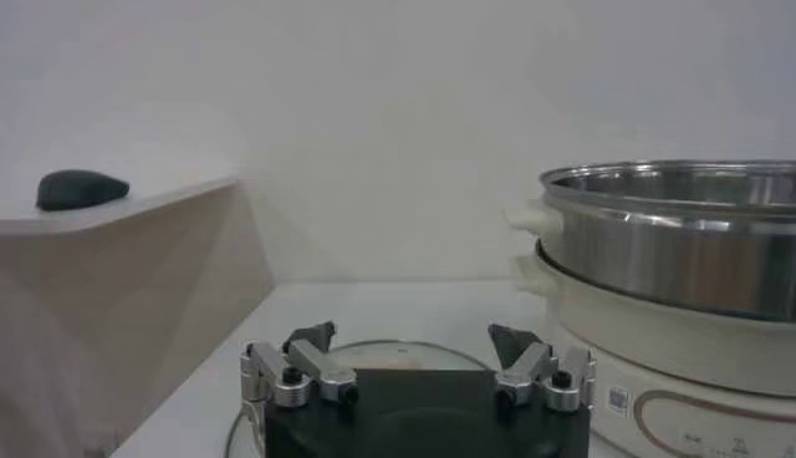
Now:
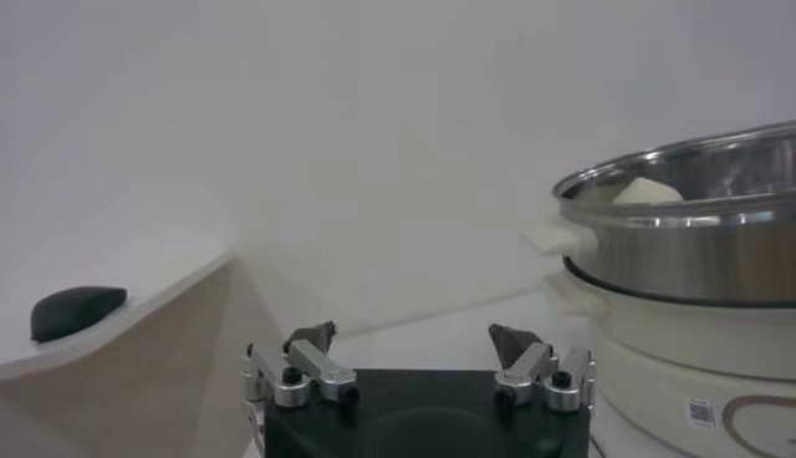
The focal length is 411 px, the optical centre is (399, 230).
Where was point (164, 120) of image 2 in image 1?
[197, 35]
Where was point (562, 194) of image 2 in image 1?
[549, 182]
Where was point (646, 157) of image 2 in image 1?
[636, 168]
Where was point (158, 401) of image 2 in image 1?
[141, 302]
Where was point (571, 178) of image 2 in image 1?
[562, 171]
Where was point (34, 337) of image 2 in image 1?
[38, 204]
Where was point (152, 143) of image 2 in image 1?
[181, 55]
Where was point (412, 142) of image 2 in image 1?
[428, 109]
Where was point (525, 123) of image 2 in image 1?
[540, 115]
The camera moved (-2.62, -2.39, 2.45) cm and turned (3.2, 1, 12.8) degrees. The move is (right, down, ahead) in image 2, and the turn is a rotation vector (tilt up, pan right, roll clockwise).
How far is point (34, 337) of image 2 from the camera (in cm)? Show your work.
Same point in image 1: (38, 204)
Lens distortion: small
With the camera's turn undone = (38, 204) rotated by (-3.2, -1, -12.8) degrees = (30, 310)
Shift in y = 310 - 337 = -27 px
Pixels from centre = 310 - 230 = 80 px
Depth = (focal length × move down - pixels from centre × move ahead) / shift = (411 × (-2.39) - 80 × 2.45) / (-27) = (-982.29 - 196) / (-27) = -1178.29 / (-27) = 43.6 cm
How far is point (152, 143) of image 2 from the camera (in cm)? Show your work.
Same point in image 1: (181, 55)
Lens distortion: small
With the camera's turn undone = (181, 55) rotated by (-3.2, -1, -12.8) degrees = (145, 132)
Shift in y = 132 - 143 = -11 px
Pixels from centre = 132 - 230 = -98 px
Depth = (focal length × move down - pixels from centre × move ahead) / shift = (411 × (-2.39) - (-98) × 2.45) / (-11) = (-982.29 - (-240.1)) / (-11) = -742.19 / (-11) = 67.5 cm
